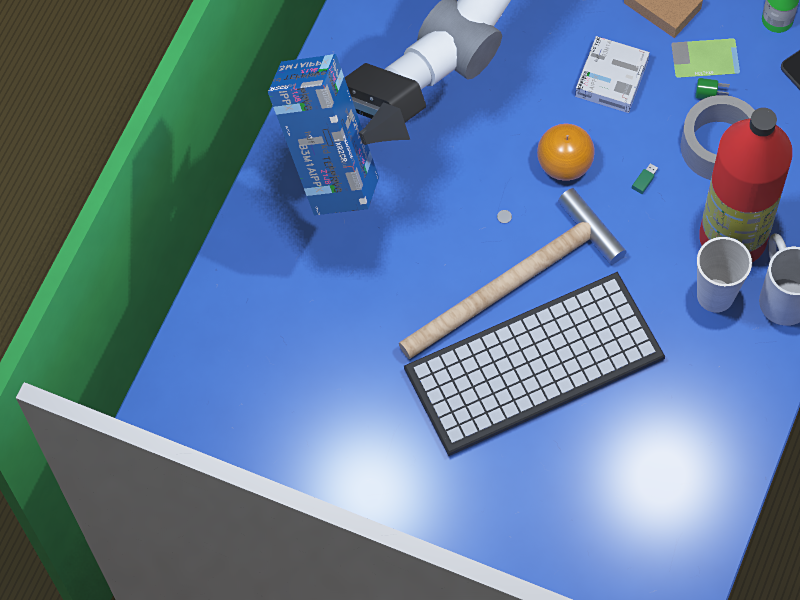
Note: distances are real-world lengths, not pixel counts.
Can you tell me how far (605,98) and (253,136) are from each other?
61.3cm

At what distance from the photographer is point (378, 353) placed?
9.142 feet

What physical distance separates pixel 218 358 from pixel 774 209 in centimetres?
71.8

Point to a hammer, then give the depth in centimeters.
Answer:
[522, 272], 280.1 centimeters

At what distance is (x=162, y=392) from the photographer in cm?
277.2

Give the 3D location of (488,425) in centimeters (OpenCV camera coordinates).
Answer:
(10.9, 15.5, 272.5)

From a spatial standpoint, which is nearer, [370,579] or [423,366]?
[370,579]

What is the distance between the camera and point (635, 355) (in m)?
2.759

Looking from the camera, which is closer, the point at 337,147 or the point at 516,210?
the point at 337,147

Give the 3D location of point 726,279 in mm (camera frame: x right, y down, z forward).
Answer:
(415, -26, 2803)

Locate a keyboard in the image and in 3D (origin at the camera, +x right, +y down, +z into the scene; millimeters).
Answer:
(533, 363), at (167, 79, 2758)

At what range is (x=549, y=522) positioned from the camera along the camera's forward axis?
2.690 m

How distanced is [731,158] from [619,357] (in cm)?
30.5

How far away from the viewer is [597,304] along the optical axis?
2.792m

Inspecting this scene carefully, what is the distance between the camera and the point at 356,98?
8.841 ft

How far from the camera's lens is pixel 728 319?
2.794m

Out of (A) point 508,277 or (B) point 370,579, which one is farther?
(A) point 508,277

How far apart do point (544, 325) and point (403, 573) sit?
493 mm

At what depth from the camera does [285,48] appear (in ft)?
10.729
